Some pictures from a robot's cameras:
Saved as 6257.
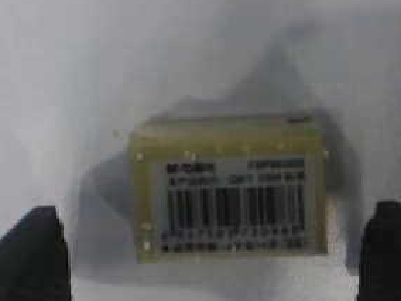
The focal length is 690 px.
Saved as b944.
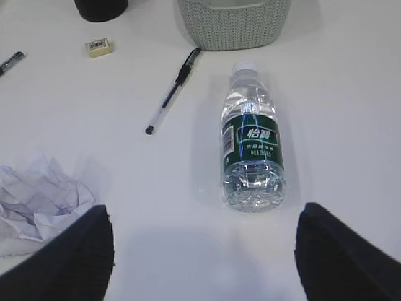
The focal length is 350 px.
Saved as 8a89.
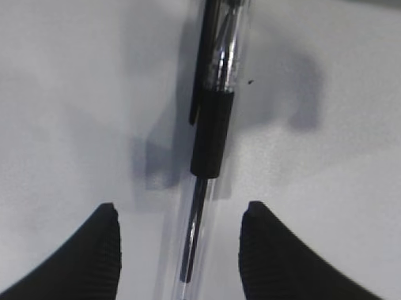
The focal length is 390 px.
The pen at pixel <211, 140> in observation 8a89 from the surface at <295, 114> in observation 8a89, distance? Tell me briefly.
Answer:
Roughly 3.1 cm.
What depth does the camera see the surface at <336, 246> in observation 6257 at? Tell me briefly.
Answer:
13.1 cm from the camera.
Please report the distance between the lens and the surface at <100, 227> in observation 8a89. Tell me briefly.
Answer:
The surface at <100, 227> in observation 8a89 sits about 9.8 cm away.
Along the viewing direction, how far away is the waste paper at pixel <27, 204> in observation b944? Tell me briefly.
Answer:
33.0 cm from the camera.
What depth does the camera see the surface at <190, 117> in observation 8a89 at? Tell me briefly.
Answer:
Maybe 13.3 cm.
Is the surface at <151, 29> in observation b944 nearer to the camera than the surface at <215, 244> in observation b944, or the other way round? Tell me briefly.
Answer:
The surface at <215, 244> in observation b944 is in front.
